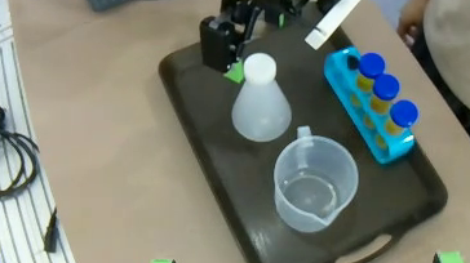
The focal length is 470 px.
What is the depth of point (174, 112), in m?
0.675
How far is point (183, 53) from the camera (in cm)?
69.1
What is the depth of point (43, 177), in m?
0.751
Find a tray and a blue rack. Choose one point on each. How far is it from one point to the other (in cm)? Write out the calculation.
Tray: at (399, 195), depth ≈ 64.1 cm
Blue rack: at (389, 147), depth ≈ 61.0 cm
Difference across the image ≈ 7.1 cm
Depth difference = 64.1 − 61.0 = 3.1 cm
Straight-line distance = √(difference across the image² + depth difference²) = √(7.1² + 3.1²) = 7.7 cm
